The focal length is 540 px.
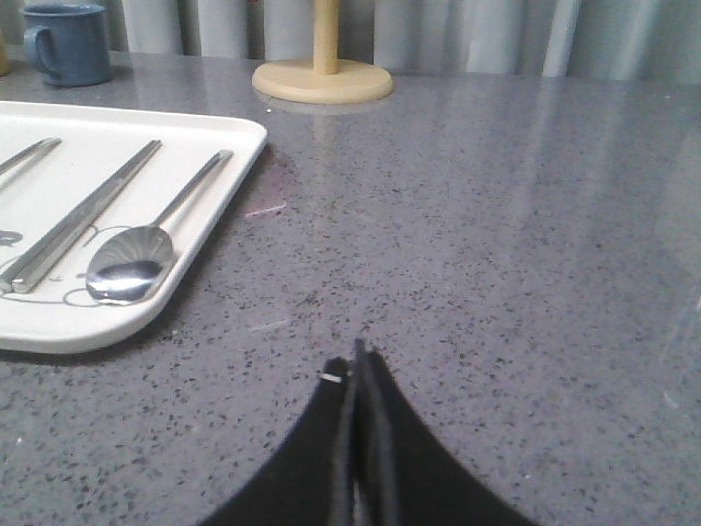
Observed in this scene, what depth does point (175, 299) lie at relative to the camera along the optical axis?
0.25m

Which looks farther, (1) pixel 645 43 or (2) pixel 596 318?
(1) pixel 645 43

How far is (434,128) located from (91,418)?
0.37 meters

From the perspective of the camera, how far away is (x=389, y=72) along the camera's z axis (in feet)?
2.12

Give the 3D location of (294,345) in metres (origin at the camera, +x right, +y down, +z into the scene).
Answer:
(-0.022, 0.039, 0.223)

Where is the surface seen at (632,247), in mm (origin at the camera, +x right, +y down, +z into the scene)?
(160, -2, 305)

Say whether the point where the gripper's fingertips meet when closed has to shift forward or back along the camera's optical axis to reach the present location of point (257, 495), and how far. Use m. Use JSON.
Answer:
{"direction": "back", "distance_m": 0.049}

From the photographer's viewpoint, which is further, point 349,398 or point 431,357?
point 431,357

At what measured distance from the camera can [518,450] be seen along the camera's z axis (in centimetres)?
18.3

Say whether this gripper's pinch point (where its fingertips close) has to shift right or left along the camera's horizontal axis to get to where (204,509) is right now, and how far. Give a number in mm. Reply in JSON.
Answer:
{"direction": "left", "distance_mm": 45}

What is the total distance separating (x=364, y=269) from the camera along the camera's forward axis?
0.28 metres

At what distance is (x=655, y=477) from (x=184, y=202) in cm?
27.0

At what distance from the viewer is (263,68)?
23.13 inches

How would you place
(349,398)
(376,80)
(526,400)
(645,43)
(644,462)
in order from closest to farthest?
(349,398) → (644,462) → (526,400) → (376,80) → (645,43)

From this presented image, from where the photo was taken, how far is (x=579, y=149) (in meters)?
0.44

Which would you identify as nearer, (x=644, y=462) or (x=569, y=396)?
(x=644, y=462)

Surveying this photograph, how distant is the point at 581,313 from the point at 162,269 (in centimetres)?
19.4

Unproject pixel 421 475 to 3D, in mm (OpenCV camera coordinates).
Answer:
(10, 29, 71)

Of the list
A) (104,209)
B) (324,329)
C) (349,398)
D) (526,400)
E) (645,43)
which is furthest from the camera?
(645,43)

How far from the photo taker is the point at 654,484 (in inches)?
6.84

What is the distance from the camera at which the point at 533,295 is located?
26.1 cm

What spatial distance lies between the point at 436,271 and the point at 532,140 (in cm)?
23.4

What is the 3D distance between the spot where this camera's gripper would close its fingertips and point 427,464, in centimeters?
4.3

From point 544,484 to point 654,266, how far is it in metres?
0.17

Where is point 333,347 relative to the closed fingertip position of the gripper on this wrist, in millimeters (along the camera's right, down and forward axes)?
(-9, 8, 106)

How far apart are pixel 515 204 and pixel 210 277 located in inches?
7.78

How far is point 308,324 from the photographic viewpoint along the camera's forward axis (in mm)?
235
